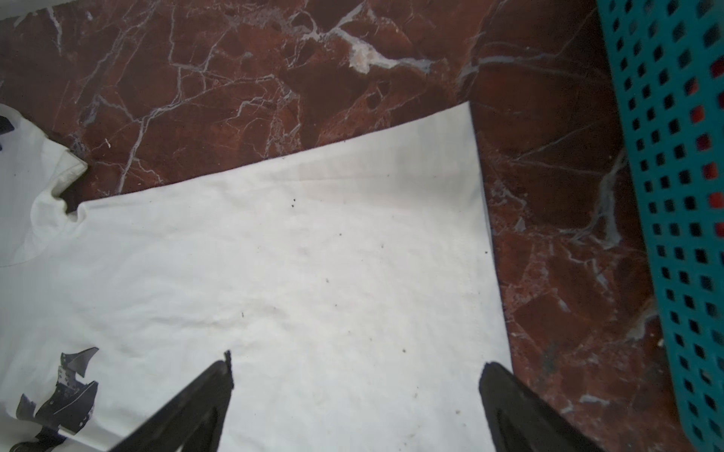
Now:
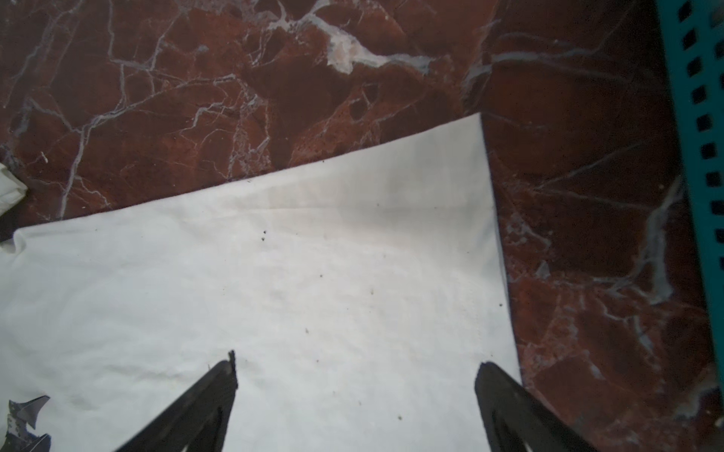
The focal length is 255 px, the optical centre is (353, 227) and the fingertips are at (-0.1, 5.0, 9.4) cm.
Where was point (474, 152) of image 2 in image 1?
[464, 132]
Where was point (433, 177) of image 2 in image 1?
[432, 152]
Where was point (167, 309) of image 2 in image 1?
[208, 266]
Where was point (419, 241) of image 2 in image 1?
[421, 204]
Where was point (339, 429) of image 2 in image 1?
[352, 363]
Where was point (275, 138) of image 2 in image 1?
[305, 124]
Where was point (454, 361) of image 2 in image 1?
[449, 300]
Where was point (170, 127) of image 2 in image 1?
[218, 117]
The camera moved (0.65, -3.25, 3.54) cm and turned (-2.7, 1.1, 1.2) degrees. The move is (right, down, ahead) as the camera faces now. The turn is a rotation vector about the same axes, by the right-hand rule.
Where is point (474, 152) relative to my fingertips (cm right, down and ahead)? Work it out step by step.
Match in image 1: (464, 132)
Lens distortion: small, but non-square pixels can throw off triangulation
Estimated depth ≈ 13.9 cm
Right of the camera ≈ 6.6 cm
Down from the camera ≈ -3.9 cm
Offset = (right, down, depth) - fingertips = (6.6, -3.9, 13.9) - (-0.1, 5.0, 9.4) = (6.7, -8.9, 4.5) cm
Is that point where the fingertips would close? no
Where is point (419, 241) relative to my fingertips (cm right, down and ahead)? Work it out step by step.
Match in image 1: (421, 204)
Lens distortion: small
With the camera's turn undone = (421, 204) rotated by (2.7, -1.1, -1.2) degrees = (416, 191)
Disparity in y = 191 - 241 = -50 px
Pixels from centre = 191 - 227 = -36 px
Depth = (focal length × move down - pixels from centre × move ahead) / disparity = (255 × (-3.25) - (-36) × 3.54) / (-50) = (-828.75 - (-127.44)) / (-50) = -701.31 / (-50) = 14.0 cm
Right of the camera = (x - centre x) × depth / focal length = (419 - 353) × 14.0 / 255 = 3.6 cm
Down from the camera = (y - centre y) × depth / focal length = (241 - 227) × 14.0 / 255 = 0.8 cm
Offset = (right, down, depth) - fingertips = (3.6, 0.8, 14.0) - (-0.1, 5.0, 9.4) = (3.7, -4.2, 4.6) cm
Is that point where the fingertips would close? no
